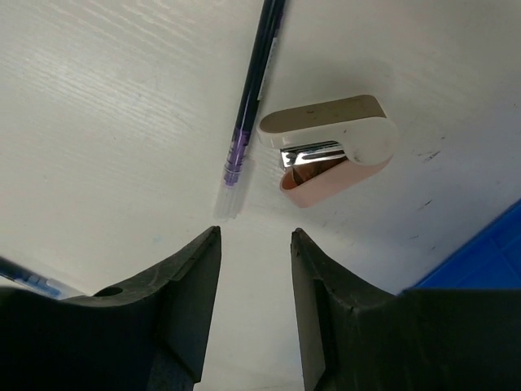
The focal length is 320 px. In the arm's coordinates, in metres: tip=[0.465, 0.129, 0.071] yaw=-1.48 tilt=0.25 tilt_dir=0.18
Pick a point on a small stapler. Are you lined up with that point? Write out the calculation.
Small stapler: pixel (335, 142)
Going straight down, the gripper lands at: (260, 173)
Offset right in the image ~ 0.038 m
Offset up in the image ~ 0.032 m
Image right, in the arm's axes = (cos(yaw), sin(yaw)) = (cos(-1.48), sin(-1.48)) = (0.091, -0.996)
Image up, in the arm's axes = (-sin(yaw), cos(yaw)) = (0.996, 0.091)
Move = offset right * image right + offset up * image up = 0.038 * (0.091, -0.996) + 0.032 * (0.996, 0.091) = (0.035, -0.035) m
Goal = tip + move = (0.465, 0.129) + (0.035, -0.035) = (0.500, 0.094) m
Distance to move = sqrt(0.035**2 + (-0.035)**2) = 0.049 m
Lined up (within 0.02 m)? 0.049 >= 0.02, so no
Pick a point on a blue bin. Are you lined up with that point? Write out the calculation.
Blue bin: pixel (487, 262)
Going straight down, the gripper lands at: (260, 173)
Offset right in the image ~ 0.147 m
Offset up in the image ~ -0.055 m
Image right, in the arm's axes = (cos(yaw), sin(yaw)) = (cos(-1.48), sin(-1.48)) = (0.091, -0.996)
Image up, in the arm's axes = (-sin(yaw), cos(yaw)) = (0.996, 0.091)
Move = offset right * image right + offset up * image up = 0.147 * (0.091, -0.996) + (-0.055) * (0.996, 0.091) = (-0.041, -0.151) m
Goal = tip + move = (0.465, 0.129) + (-0.041, -0.151) = (0.424, -0.022) m
Distance to move = sqrt((-0.041)**2 + (-0.151)**2) = 0.156 m
Lined up (within 0.02 m)? 0.156 >= 0.02, so no
